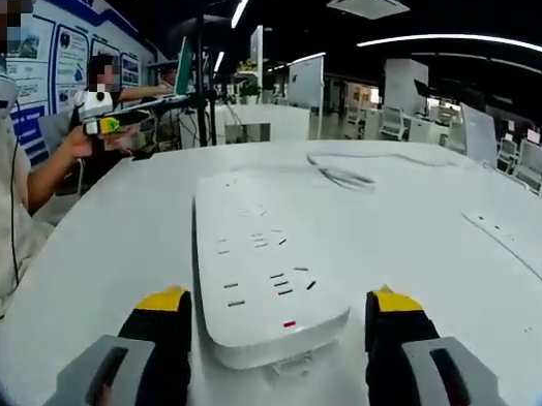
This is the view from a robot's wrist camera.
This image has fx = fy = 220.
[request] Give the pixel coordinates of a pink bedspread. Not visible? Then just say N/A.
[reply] N/A
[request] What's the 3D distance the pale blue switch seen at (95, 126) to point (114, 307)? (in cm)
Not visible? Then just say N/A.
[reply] N/A
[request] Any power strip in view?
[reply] yep
